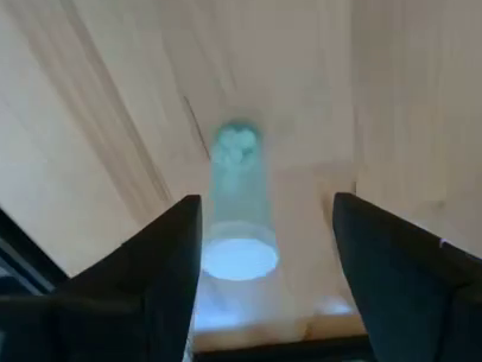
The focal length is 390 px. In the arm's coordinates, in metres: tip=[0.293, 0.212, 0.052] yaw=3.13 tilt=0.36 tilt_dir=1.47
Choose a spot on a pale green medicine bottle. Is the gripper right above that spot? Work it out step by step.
Pale green medicine bottle: pixel (238, 202)
Where the gripper would land: (269, 90)
Error right in the picture: about -0.011 m
Error up in the picture: about -0.018 m
Picture right, in the arm's axes = (cos(yaw), sin(yaw)) = (cos(3.13), sin(3.13)) = (-1.000, 0.012)
Picture up, in the arm's axes = (-sin(yaw), cos(yaw)) = (-0.012, -1.000)
Move = error right * picture right + error up * picture up = -0.011 * (-1.000, 0.012) + (-0.018) * (-0.012, -1.000) = (0.011, 0.018) m
Goal = tip + move = (0.293, 0.212) + (0.011, 0.018) = (0.304, 0.230) m
Distance to move = sqrt(0.011^2 + 0.018^2) = 0.021 m
Lined up (within 0.02 m)? 0.021 >= 0.02, so no
